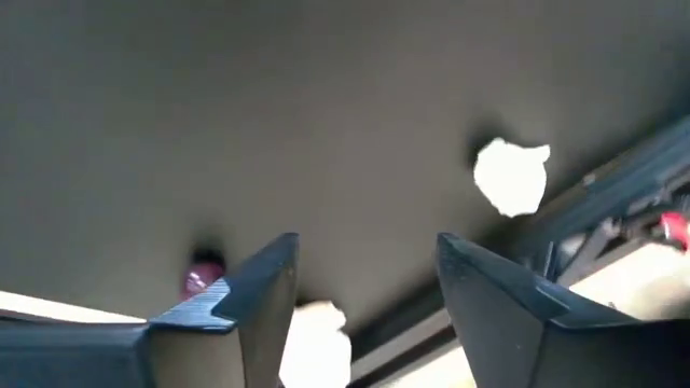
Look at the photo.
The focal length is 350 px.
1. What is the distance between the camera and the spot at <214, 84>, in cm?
13.4 cm
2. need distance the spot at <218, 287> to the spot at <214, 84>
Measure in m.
0.092 m
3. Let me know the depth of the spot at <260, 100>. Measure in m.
0.141 m
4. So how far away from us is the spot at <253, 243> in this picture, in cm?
19.7 cm
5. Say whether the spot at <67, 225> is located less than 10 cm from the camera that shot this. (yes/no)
No
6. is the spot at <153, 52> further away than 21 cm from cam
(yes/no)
No
